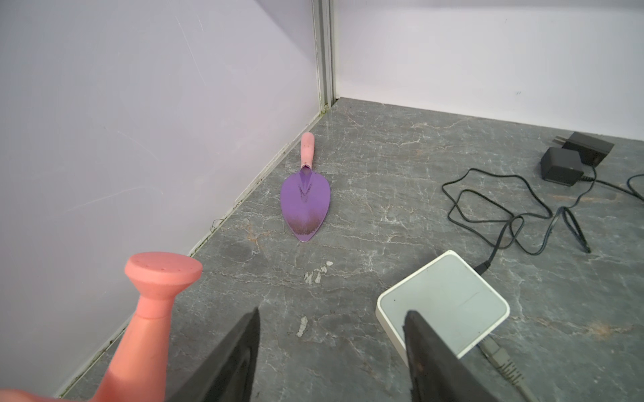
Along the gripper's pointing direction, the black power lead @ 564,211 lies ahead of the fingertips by 158 millimetres.
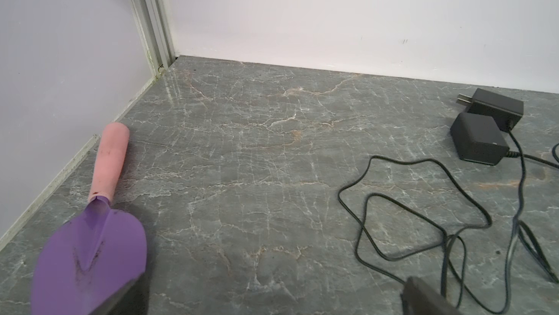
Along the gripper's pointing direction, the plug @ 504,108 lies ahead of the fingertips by 220 millimetres.
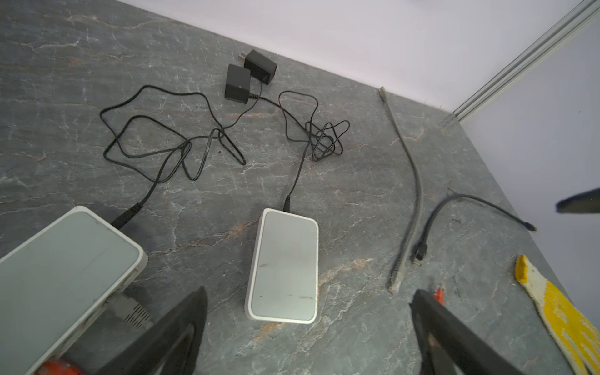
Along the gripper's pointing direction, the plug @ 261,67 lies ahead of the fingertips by 348 millimetres.
